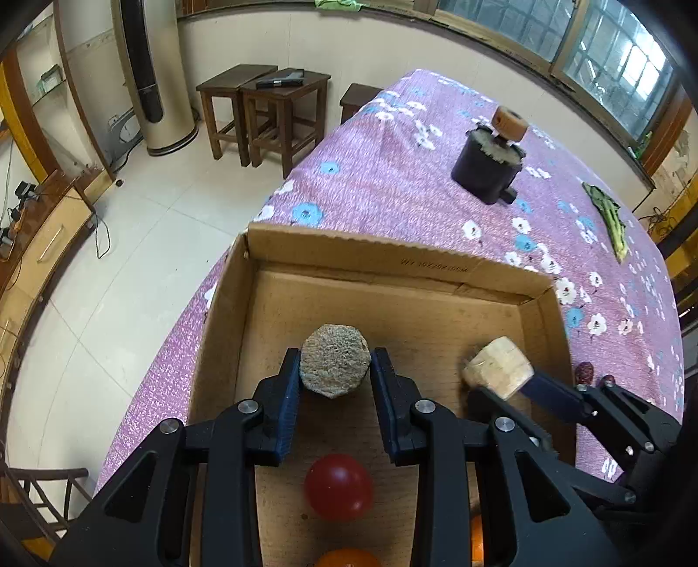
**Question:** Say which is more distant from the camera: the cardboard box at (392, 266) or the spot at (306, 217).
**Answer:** The spot at (306, 217) is farther.

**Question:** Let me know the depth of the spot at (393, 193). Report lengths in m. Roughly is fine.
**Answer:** Somewhere near 0.20m.

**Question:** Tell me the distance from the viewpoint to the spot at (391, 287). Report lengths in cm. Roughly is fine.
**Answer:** 16cm or so.

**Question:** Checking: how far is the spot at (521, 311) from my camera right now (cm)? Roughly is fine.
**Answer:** 17cm or so.

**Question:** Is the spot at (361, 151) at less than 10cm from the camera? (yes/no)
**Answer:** no

